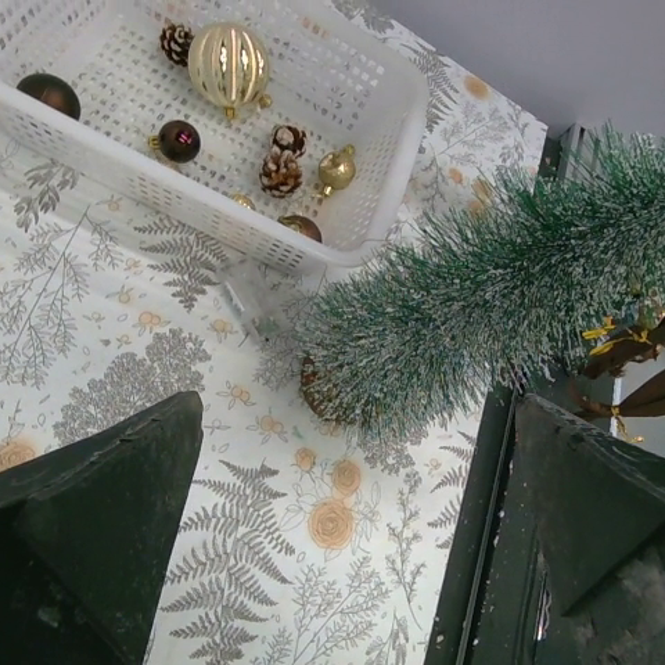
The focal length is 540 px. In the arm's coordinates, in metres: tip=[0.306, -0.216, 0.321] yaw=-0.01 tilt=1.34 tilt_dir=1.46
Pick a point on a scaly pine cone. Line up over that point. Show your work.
Scaly pine cone: at (281, 172)
Where the gripper would land: (200, 525)
Error right in the image ~ 0.026 m
Error up in the image ~ 0.311 m
Image right, in the arm's axes = (cos(yaw), sin(yaw)) = (cos(-0.01), sin(-0.01)) = (1.000, -0.010)
Image up, in the arm's axes = (-sin(yaw), cos(yaw)) = (0.010, 1.000)
Move = error right * image right + error up * image up = 0.026 * (1.000, -0.010) + 0.311 * (0.010, 1.000) = (0.029, 0.311) m
New position = tip + move = (0.306, -0.216) + (0.029, 0.311) = (0.335, 0.095) m
Length of the move = sqrt(0.029**2 + 0.311**2) = 0.312 m
Lined up before the move (within 0.02 m)? 0.312 >= 0.02, so no
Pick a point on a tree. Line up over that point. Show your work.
Tree: at (460, 312)
Where the gripper would land: (200, 525)
Error right in the image ~ 0.103 m
Error up in the image ~ 0.100 m
Image right, in the arm's axes = (cos(yaw), sin(yaw)) = (cos(-0.01), sin(-0.01)) = (1.000, -0.010)
Image up, in the arm's axes = (-sin(yaw), cos(yaw)) = (0.010, 1.000)
Move = error right * image right + error up * image up = 0.103 * (1.000, -0.010) + 0.100 * (0.010, 1.000) = (0.104, 0.099) m
New position = tip + move = (0.306, -0.216) + (0.104, 0.099) = (0.410, -0.117) m
Length of the move = sqrt(0.104**2 + 0.099**2) = 0.144 m
Lined up before the move (within 0.02 m)? 0.144 >= 0.02, so no
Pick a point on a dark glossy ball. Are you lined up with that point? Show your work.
Dark glossy ball: at (47, 89)
Where the gripper would land: (200, 525)
Error right in the image ~ -0.173 m
Error up in the image ~ 0.318 m
Image right, in the arm's axes = (cos(yaw), sin(yaw)) = (cos(-0.01), sin(-0.01)) = (1.000, -0.010)
Image up, in the arm's axes = (-sin(yaw), cos(yaw)) = (0.010, 1.000)
Move = error right * image right + error up * image up = -0.173 * (1.000, -0.010) + 0.318 * (0.010, 1.000) = (-0.170, 0.320) m
New position = tip + move = (0.306, -0.216) + (-0.170, 0.320) = (0.136, 0.104) m
Length of the move = sqrt((-0.170)**2 + 0.320**2) = 0.362 m
Lined up (within 0.02 m)? 0.362 >= 0.02, so no
